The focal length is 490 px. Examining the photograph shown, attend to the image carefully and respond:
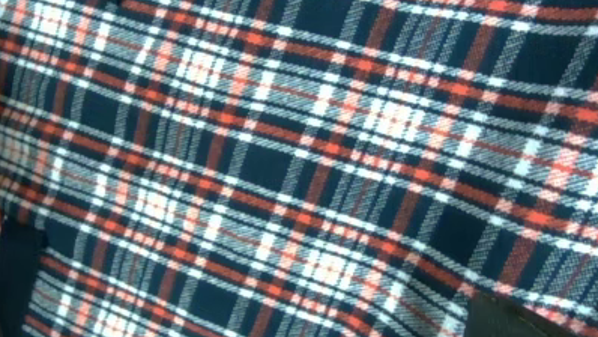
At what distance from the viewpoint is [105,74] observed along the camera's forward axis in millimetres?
231

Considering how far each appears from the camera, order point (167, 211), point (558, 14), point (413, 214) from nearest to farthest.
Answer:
point (558, 14) < point (413, 214) < point (167, 211)

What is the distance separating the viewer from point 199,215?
9.26 inches

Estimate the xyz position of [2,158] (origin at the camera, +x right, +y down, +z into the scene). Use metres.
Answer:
(-0.162, -0.005, 0.248)

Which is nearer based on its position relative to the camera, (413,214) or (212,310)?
(413,214)

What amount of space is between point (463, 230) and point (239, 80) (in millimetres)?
114

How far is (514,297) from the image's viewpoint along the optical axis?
190 mm

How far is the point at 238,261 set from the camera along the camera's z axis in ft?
0.773

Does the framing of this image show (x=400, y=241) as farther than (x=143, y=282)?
No

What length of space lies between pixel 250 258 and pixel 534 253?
11.8cm

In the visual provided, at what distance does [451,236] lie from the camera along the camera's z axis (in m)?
0.206

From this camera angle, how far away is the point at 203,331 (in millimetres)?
244

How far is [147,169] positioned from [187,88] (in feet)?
0.150

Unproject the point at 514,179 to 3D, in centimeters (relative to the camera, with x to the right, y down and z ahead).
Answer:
(7.8, 0.4, 19.0)

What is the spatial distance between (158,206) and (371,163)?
0.106 m

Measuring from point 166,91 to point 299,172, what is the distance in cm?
7.4

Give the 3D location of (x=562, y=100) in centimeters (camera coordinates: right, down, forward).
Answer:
(9.2, -2.4, 18.1)

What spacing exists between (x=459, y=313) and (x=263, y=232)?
8.8 centimetres

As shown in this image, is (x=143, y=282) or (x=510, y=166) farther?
(x=143, y=282)

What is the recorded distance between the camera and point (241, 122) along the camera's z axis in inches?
8.82

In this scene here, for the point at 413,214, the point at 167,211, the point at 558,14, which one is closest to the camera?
the point at 558,14

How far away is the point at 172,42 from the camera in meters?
0.223

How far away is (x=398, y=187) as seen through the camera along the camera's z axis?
0.217 meters
